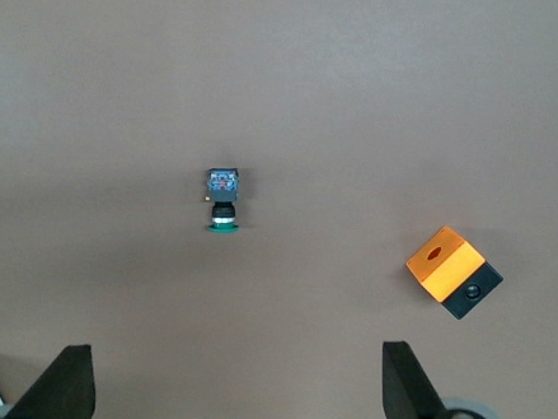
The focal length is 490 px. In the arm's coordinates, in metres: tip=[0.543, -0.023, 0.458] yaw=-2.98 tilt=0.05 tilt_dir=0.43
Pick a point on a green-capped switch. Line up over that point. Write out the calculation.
Green-capped switch: at (224, 199)
Spot straight below the gripper: (276, 172)
Offset right in the picture ≈ -0.064 m
Offset up in the picture ≈ -0.029 m
Picture right, in the arm's axes = (cos(yaw), sin(yaw)) = (cos(-2.98), sin(-2.98)) = (-0.987, -0.161)
Picture up, in the arm's axes = (-sin(yaw), cos(yaw)) = (0.161, -0.987)
Move = offset right · picture right + offset up · picture up = -0.064 · (-0.987, -0.161) + (-0.029) · (0.161, -0.987) = (0.058, 0.039) m
Target = tip + move = (0.543, -0.023) + (0.058, 0.039) = (0.601, 0.016) m
Distance to move = √(0.058² + 0.039²) = 0.070 m
Lined up before the move (within 0.02 m)? 0.070 ≥ 0.02, so no
